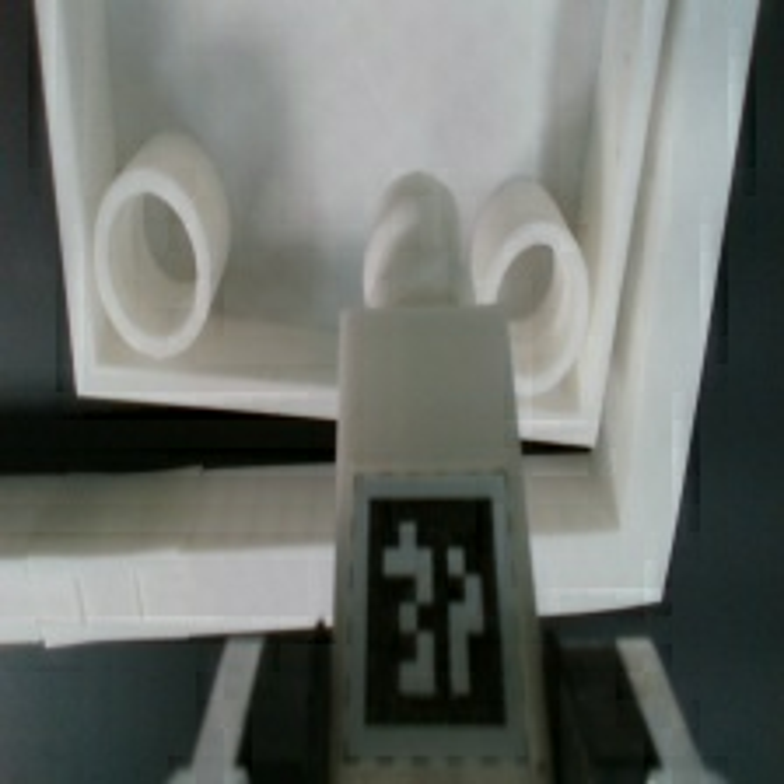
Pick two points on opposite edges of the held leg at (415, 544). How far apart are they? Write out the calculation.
Physical span: about 2.9 cm
Edges: (337, 544), (526, 544)
Apparent span = 526 - 337 = 189 px
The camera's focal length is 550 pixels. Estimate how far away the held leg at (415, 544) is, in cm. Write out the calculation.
Distance = focal length * physical span / apparent span = 550 * 2.9 / 189 = 8.4 cm
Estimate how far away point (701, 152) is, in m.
0.16
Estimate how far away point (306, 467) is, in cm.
21.4
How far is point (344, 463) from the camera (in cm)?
9.1
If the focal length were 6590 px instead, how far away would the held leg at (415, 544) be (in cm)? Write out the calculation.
Distance = focal length * physical span / apparent span = 6590 * 2.9 / 189 = 101.1 cm
